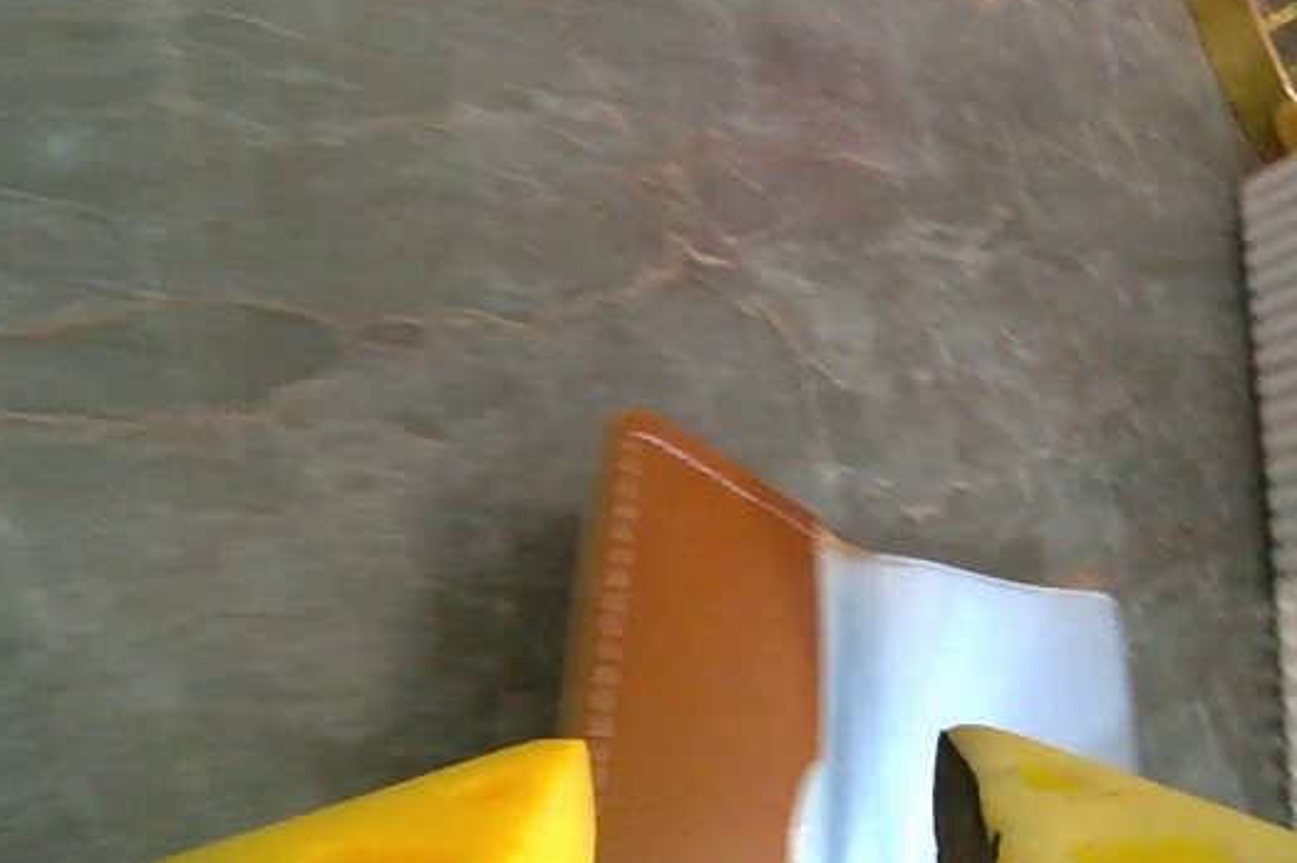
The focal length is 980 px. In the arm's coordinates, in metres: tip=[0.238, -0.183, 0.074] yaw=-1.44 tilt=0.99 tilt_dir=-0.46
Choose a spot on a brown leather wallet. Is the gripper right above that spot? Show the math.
Brown leather wallet: pixel (693, 655)
Going straight down, the gripper lands at: (600, 775)
Offset right in the image ≈ 0.015 m
Offset up in the image ≈ 0.014 m
Image right, in the arm's axes = (cos(yaw), sin(yaw)) = (cos(-1.44), sin(-1.44)) = (0.130, -0.991)
Image up, in the arm's axes = (-sin(yaw), cos(yaw)) = (0.991, 0.130)
Move = offset right * image right + offset up * image up = 0.015 * (0.130, -0.991) + 0.014 * (0.991, 0.130) = (0.016, -0.013) m
Target = tip + move = (0.238, -0.183) + (0.016, -0.013) = (0.254, -0.196) m
Length of the move = sqrt(0.016^2 + (-0.013)^2) = 0.021 m
Lined up (within 0.02 m)? 0.021 >= 0.02, so no
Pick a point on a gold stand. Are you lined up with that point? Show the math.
Gold stand: pixel (1293, 53)
Going straight down, the gripper lands at: (600, 775)
Offset right in the image ≈ 0.287 m
Offset up in the image ≈ 0.246 m
Image right, in the arm's axes = (cos(yaw), sin(yaw)) = (cos(-1.44), sin(-1.44)) = (0.130, -0.991)
Image up, in the arm's axes = (-sin(yaw), cos(yaw)) = (0.991, 0.130)
Move = offset right * image right + offset up * image up = 0.287 * (0.130, -0.991) + 0.246 * (0.991, 0.130) = (0.281, -0.252) m
Target = tip + move = (0.238, -0.183) + (0.281, -0.252) = (0.519, -0.435) m
Length of the move = sqrt(0.281^2 + (-0.252)^2) = 0.377 m
Lined up (within 0.02 m)? 0.377 >= 0.02, so no
